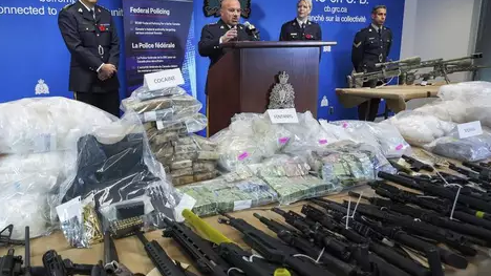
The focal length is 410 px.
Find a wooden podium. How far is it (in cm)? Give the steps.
Pixel: (260, 78)
Edges: (209, 97), (335, 44)
Span in pixels = √((335 - 209)² + (97 - 44)²) = 137 px
Real span ≈ 91.8 cm
Distance from the camera = focal length × real span / span in pixels = 410 × 91.8 / 137 = 274.7 cm
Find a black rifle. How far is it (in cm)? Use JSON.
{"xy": [454, 226], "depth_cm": 151.5}
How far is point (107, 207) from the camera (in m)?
1.600
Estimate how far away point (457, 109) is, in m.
2.584
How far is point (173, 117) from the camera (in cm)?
204.1
